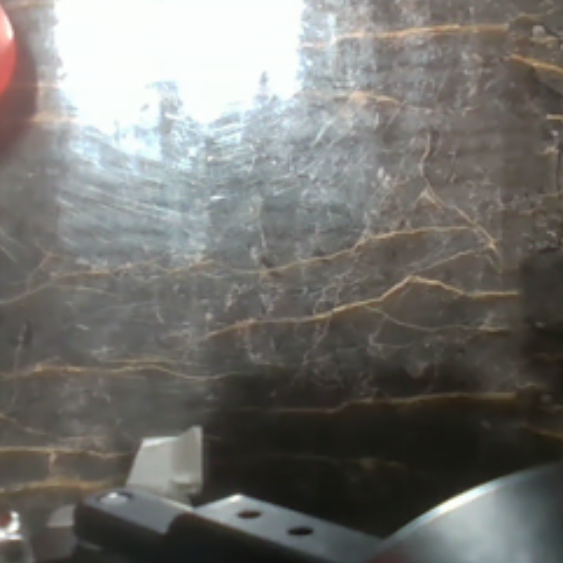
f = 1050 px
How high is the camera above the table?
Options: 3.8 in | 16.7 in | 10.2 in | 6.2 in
16.7 in
